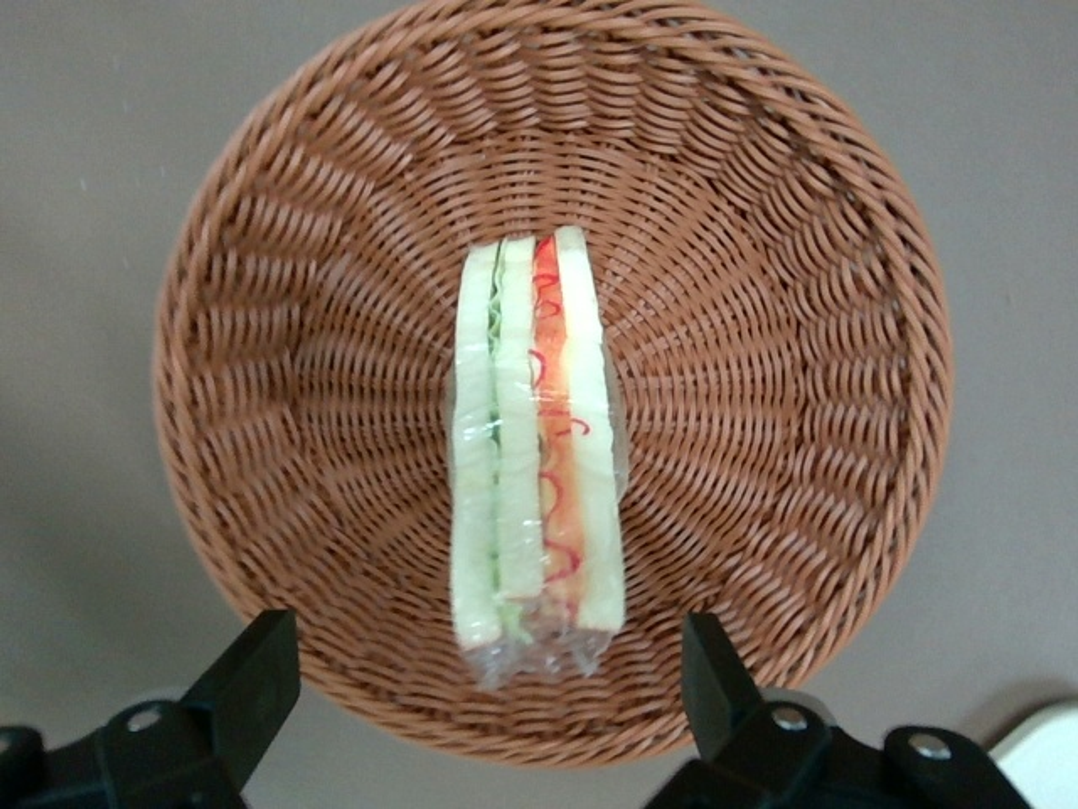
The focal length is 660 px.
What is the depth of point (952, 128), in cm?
26.6
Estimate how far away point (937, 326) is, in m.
0.23
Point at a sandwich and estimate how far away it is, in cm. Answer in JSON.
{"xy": [536, 455], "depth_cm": 19.7}
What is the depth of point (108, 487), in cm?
30.8
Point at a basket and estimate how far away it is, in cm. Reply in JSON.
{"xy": [809, 337], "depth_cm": 27.0}
